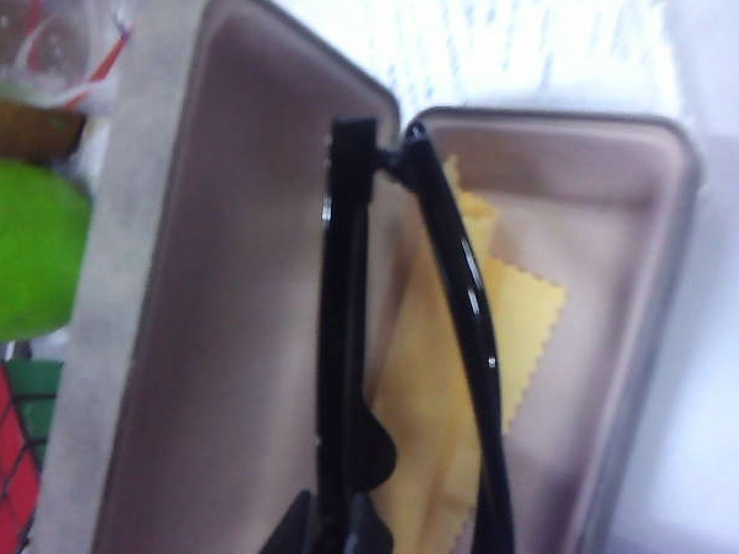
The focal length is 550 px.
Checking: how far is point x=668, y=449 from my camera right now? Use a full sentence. Measured from the camera, point x=668, y=449 is 10.4 centimeters away.
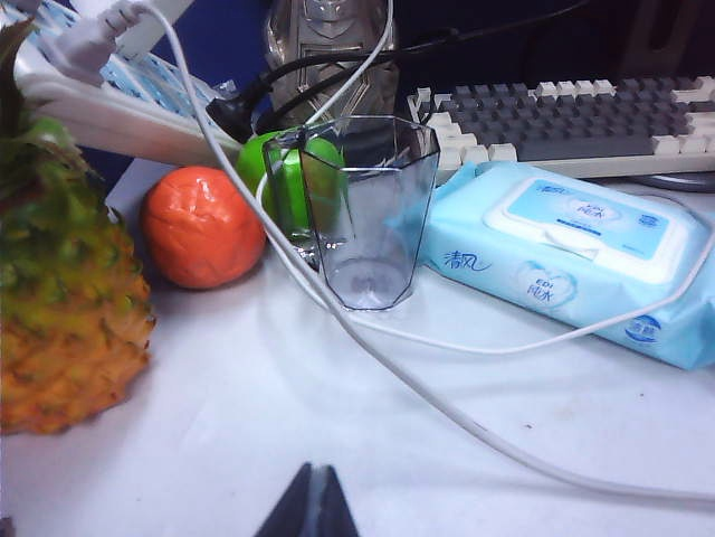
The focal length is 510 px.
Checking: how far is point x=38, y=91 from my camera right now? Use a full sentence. Measured from the camera, point x=38, y=91 is 21.6 centimeters away.
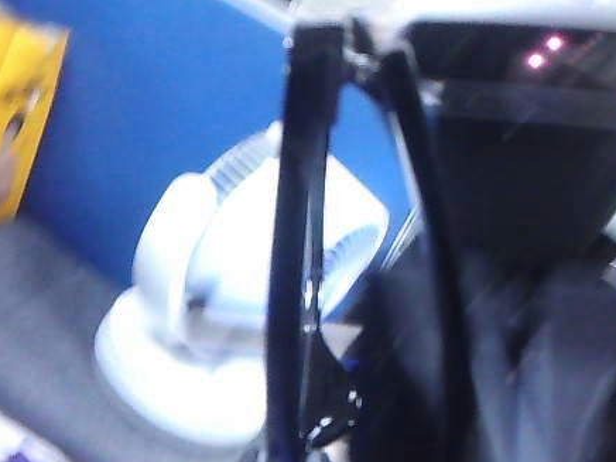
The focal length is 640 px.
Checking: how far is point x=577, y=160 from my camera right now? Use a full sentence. Measured from the camera, point x=577, y=160 is 16.0 centimeters away.
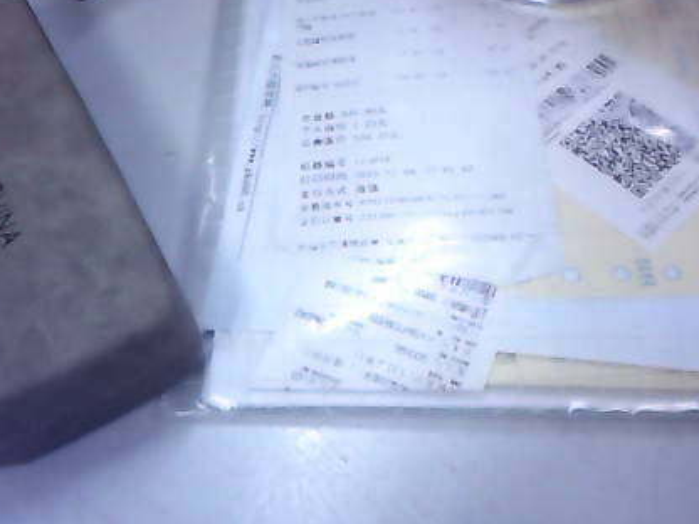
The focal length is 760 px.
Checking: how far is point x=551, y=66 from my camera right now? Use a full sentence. Measured from the camera, point x=551, y=66 is 24.7 centimeters away.
